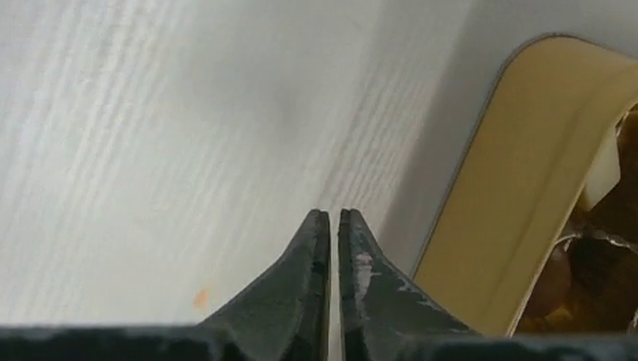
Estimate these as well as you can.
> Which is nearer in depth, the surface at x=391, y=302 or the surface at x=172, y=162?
the surface at x=391, y=302
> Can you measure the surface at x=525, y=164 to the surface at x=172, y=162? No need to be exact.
0.10m
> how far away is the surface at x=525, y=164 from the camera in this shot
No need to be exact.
0.16m
